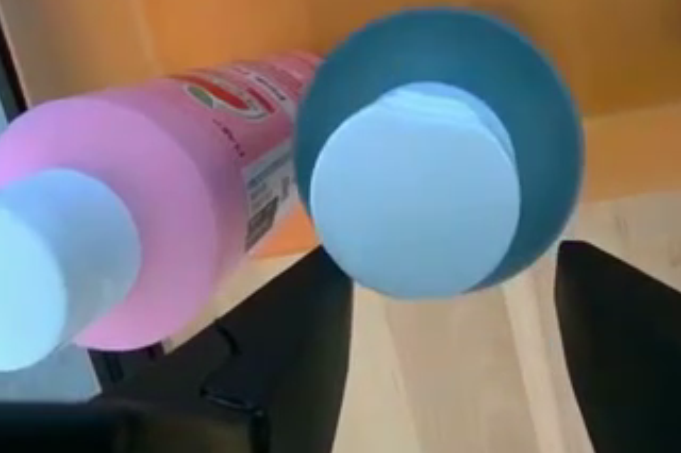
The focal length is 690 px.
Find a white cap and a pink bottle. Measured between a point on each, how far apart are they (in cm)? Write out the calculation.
White cap: pixel (433, 181), depth: about 8.6 cm
Pink bottle: pixel (107, 239), depth: about 11.1 cm
Difference in the image plane: about 5.2 cm
Depth difference = 11.1 - 8.6 = 2.5 cm
Distance = sqrt(difference in the image plane^2 + depth difference^2) = sqrt(5.2^2 + 2.5^2) = 5.8 cm
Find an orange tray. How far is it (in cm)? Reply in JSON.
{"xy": [596, 79], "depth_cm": 24.0}
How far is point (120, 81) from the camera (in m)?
0.267
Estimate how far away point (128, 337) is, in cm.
12.9
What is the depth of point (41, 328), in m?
0.101
